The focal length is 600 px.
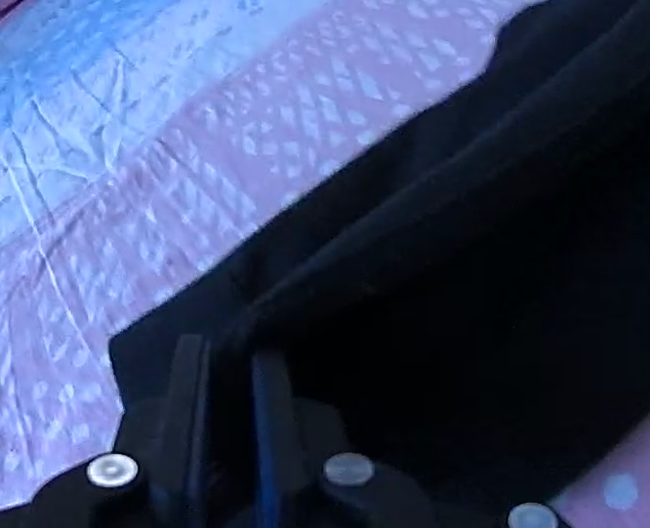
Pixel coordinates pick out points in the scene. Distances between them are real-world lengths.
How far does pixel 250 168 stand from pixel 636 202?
200 millimetres

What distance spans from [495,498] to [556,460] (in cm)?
1.9

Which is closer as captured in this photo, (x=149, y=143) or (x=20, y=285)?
(x=20, y=285)

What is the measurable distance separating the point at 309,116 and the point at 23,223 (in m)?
0.206

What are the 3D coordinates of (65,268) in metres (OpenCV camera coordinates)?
(-0.140, 0.004, 0.305)

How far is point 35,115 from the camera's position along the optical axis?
1.698 ft

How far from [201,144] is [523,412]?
258mm

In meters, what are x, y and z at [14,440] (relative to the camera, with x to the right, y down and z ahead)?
(-0.129, 0.079, 0.224)

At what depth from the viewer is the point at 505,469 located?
14.4cm

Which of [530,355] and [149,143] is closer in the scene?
[530,355]

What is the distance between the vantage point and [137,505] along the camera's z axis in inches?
2.91

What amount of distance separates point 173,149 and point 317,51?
11.4 cm

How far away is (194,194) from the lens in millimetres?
310

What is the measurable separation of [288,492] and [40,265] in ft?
0.949

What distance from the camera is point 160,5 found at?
611 millimetres

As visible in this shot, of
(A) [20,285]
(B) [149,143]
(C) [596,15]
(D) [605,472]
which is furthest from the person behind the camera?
(B) [149,143]

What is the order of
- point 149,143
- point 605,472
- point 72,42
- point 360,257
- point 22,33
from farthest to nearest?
point 22,33 > point 72,42 > point 149,143 > point 605,472 > point 360,257

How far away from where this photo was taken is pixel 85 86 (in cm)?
51.1

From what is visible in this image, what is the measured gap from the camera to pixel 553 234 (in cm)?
15.4

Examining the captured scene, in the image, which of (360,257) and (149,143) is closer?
(360,257)

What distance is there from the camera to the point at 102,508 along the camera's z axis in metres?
0.069

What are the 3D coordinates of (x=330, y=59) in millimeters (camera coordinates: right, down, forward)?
(6, -127, 358)

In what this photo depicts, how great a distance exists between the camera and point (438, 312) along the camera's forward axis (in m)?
0.144
